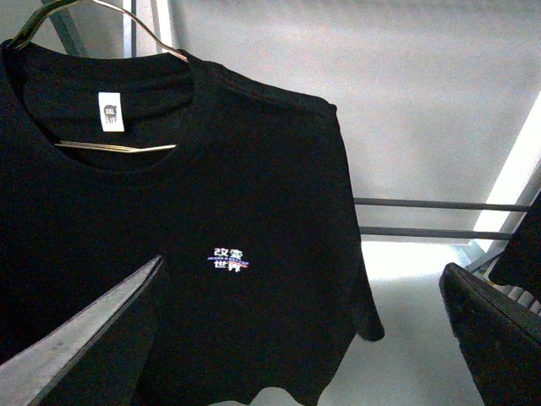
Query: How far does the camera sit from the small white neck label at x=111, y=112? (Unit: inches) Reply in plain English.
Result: The camera sees the small white neck label at x=111, y=112 at a depth of 11.2 inches.
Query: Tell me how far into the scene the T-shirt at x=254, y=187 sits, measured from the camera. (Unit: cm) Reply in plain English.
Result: The distance between the lens and the T-shirt at x=254, y=187 is 31.5 centimeters.
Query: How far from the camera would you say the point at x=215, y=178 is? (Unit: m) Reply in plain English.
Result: Measured from the camera, the point at x=215, y=178 is 0.299 meters away.
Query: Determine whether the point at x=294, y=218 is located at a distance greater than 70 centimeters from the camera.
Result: no
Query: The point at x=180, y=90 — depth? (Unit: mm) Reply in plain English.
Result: The camera sees the point at x=180, y=90 at a depth of 285 millimeters.
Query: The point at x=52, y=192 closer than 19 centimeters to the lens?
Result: no
